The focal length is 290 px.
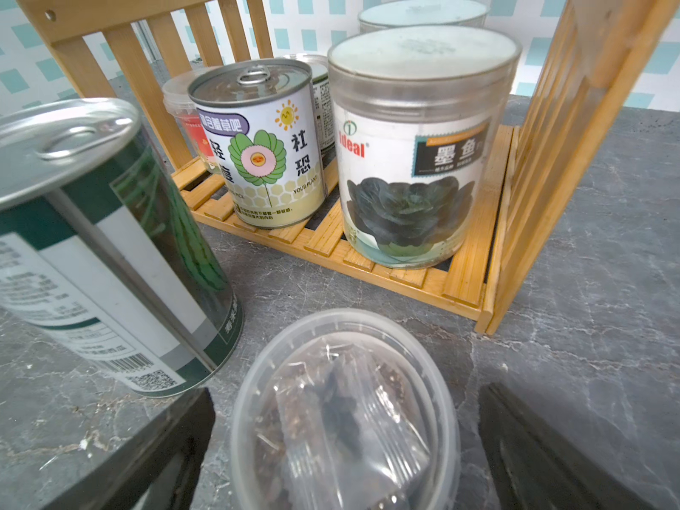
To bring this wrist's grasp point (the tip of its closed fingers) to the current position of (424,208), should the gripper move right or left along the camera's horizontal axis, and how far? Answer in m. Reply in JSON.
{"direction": "right", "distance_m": 0.042}

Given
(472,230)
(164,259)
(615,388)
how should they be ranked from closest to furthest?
(164,259), (615,388), (472,230)

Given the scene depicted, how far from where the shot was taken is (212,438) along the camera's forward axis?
0.15 m

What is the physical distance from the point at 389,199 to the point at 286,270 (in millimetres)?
101

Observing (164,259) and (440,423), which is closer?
(440,423)

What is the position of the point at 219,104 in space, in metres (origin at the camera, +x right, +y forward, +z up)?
(-0.066, 0.156, 0.077)

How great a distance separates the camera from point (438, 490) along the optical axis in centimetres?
7.6

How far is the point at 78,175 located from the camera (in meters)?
0.09

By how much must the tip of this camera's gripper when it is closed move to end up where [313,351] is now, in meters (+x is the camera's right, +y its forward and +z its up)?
(-0.012, 0.009, 0.015)

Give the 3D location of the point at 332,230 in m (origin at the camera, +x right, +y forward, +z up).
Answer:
(-0.006, 0.208, 0.017)

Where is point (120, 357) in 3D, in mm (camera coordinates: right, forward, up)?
(-95, 127, -41)

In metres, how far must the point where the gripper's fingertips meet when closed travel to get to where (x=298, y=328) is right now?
0.03

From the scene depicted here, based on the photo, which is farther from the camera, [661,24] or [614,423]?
[614,423]

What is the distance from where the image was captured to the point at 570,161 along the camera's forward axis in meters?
0.09

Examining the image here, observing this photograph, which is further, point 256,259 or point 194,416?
point 256,259

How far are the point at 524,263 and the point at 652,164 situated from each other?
0.26 m

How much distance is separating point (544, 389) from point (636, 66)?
0.449 feet

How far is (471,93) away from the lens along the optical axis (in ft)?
0.35

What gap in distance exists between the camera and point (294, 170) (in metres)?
0.19

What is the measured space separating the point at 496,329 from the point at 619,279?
0.326 ft

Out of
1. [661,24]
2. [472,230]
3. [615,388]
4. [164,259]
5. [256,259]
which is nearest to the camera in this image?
[661,24]

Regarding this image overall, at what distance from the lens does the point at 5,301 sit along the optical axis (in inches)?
3.82

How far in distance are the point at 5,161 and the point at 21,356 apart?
0.15 m

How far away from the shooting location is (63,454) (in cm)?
14.7

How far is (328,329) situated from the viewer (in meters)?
0.11

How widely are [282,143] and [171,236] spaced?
83mm

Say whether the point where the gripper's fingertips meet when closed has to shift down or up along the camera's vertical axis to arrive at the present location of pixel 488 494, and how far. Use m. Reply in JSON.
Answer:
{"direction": "down", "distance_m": 0.046}
